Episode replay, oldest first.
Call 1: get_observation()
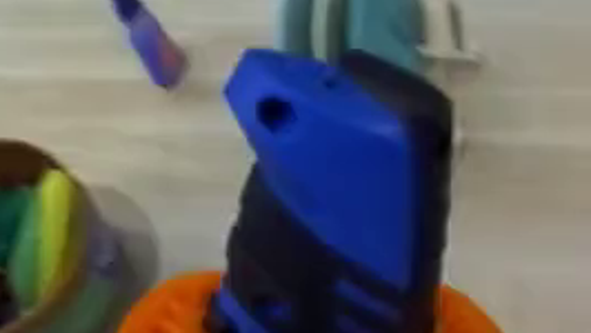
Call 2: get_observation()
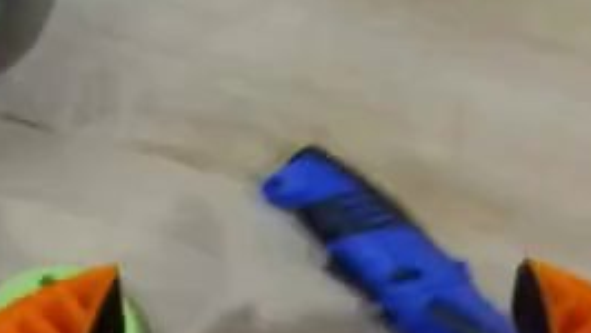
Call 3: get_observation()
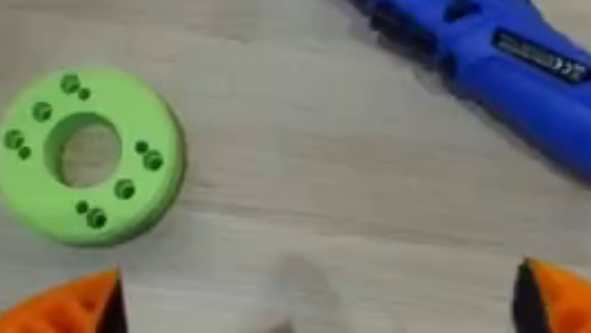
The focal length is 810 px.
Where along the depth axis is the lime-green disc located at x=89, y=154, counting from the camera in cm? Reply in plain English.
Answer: That's 41.0cm.
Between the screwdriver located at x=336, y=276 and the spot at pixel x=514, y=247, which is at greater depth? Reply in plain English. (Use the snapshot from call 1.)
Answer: The spot at pixel x=514, y=247.
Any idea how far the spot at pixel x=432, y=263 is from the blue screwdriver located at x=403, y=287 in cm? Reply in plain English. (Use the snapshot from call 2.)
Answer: About 2.1cm.
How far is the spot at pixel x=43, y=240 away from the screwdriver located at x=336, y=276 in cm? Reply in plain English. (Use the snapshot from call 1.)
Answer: I get 36.6cm.
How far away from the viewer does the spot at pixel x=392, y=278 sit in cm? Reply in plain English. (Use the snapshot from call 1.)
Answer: Roughly 15.1cm.
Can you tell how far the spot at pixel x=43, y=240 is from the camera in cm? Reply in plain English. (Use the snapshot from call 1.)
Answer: The camera is 48.3cm from the spot at pixel x=43, y=240.
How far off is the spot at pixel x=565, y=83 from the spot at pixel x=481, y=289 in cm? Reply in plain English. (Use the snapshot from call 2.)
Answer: 14.0cm
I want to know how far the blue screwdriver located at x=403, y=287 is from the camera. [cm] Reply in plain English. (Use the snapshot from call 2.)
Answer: The depth is 42.6cm.
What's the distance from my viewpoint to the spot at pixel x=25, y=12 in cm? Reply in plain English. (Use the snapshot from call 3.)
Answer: Around 43.6cm.
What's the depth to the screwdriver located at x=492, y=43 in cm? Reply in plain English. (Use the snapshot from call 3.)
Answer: Maybe 37.5cm.
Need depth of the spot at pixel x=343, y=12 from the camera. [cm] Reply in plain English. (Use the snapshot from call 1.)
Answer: 51.2cm.
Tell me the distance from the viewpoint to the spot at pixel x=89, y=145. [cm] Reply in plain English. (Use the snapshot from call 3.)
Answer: About 41.2cm.
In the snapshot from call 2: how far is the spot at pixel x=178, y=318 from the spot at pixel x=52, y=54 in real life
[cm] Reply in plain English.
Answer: It's about 17.0cm.
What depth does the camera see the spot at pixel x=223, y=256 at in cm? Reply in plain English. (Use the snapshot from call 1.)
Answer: Roughly 57.1cm.
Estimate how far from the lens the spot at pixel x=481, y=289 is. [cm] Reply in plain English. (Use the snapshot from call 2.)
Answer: 46.8cm, roughly.
